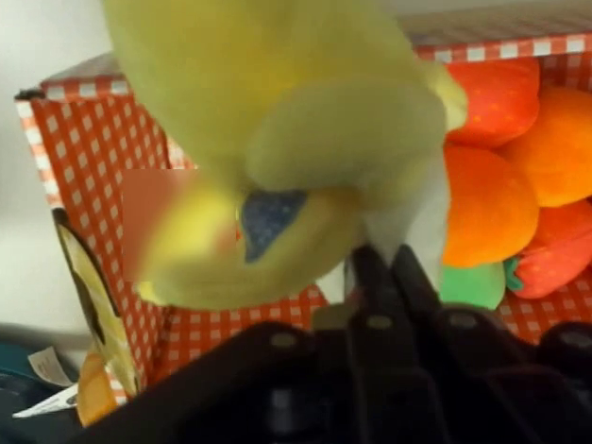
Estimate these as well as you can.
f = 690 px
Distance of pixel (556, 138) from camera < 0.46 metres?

yes

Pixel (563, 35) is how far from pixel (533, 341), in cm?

It comes to 16.8 centimetres.

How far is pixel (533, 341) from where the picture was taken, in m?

Looks like 0.340 metres.

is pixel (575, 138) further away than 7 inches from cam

yes

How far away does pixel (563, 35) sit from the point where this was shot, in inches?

About 8.7 inches from the camera.

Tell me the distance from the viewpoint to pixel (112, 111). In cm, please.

27.5 centimetres.

